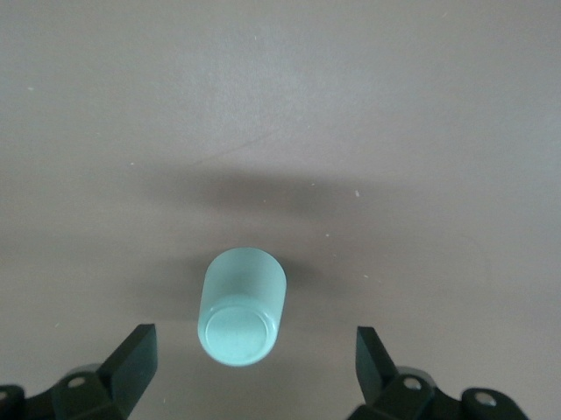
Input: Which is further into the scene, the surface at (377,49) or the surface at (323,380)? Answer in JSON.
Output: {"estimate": "surface at (323,380)"}
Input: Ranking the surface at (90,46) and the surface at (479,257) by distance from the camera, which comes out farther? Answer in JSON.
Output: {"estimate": "surface at (479,257)"}
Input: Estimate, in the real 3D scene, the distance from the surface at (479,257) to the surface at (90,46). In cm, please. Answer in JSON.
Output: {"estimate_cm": 38.6}
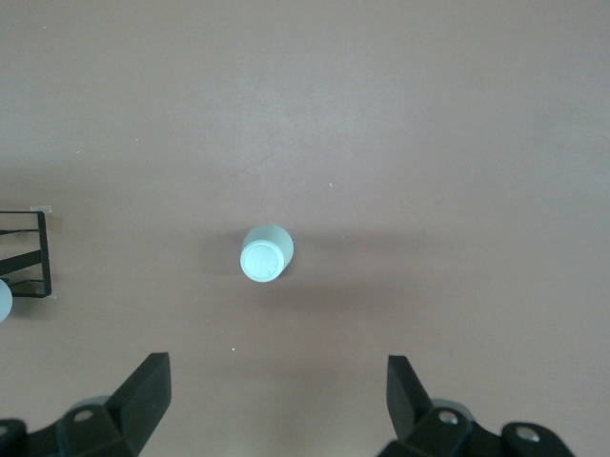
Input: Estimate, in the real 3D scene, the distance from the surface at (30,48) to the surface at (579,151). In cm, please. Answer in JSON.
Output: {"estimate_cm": 79.2}
